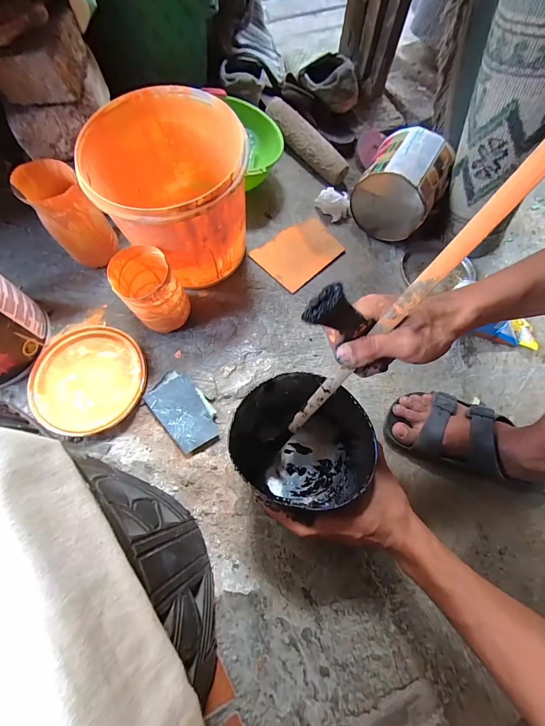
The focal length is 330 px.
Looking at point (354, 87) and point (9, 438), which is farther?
point (354, 87)

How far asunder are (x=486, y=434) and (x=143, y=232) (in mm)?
537

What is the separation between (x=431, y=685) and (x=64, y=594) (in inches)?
18.75

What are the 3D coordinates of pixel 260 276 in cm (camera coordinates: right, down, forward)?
(-2.3, -16.0, 59.8)

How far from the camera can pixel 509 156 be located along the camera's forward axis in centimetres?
53.2

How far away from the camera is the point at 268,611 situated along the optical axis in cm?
42.7

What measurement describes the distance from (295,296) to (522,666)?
518 mm

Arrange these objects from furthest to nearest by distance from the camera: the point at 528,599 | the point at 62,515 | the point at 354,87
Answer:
the point at 354,87 > the point at 528,599 > the point at 62,515

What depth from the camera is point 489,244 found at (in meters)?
0.67

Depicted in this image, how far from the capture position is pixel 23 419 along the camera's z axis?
0.24 m

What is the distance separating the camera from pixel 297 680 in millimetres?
404

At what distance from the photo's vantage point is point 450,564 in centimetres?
31.4

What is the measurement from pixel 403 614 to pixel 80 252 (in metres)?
0.72

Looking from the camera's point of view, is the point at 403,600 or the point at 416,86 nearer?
the point at 403,600

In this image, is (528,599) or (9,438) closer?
(9,438)

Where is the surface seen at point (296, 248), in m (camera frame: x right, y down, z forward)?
(0.047, -0.225, 0.641)

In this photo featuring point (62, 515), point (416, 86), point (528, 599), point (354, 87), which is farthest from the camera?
point (416, 86)

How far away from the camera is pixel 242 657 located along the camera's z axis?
411 mm

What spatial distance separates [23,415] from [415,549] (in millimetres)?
374

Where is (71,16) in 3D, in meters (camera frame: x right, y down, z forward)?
(-0.270, -0.466, 0.439)

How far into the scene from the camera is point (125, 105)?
0.45 metres

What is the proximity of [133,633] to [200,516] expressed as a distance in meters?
0.33

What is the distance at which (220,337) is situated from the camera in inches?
21.64
